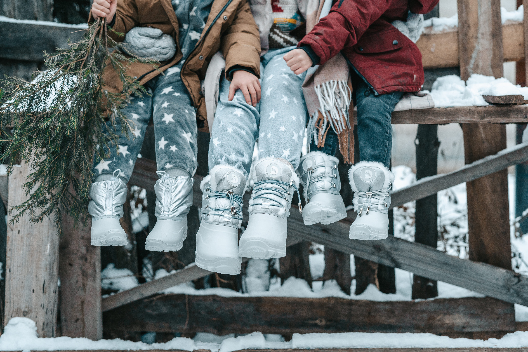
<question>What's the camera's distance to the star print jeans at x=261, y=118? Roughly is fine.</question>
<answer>1100 mm</answer>
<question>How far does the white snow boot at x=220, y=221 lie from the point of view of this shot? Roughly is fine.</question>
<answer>987 mm</answer>
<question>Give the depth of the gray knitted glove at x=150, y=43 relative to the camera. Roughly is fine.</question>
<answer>1214 mm</answer>
